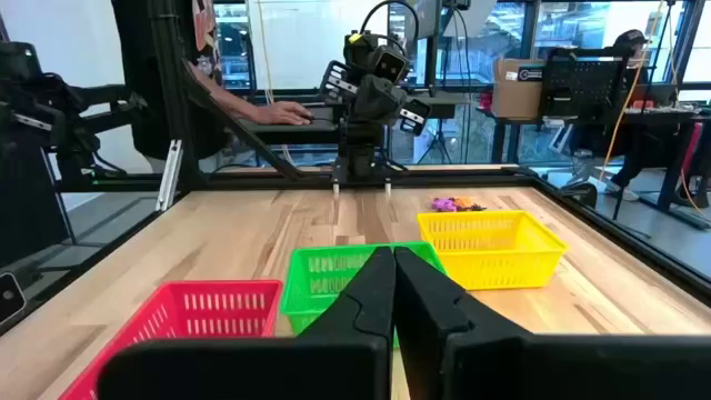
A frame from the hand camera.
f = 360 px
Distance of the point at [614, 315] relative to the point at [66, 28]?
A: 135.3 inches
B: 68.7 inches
A
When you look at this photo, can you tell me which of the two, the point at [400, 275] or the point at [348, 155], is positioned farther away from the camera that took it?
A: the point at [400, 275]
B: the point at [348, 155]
B
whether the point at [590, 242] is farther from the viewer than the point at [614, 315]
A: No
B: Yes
B
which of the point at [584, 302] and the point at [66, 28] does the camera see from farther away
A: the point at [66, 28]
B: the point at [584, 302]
A
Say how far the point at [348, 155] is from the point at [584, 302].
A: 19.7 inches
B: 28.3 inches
A
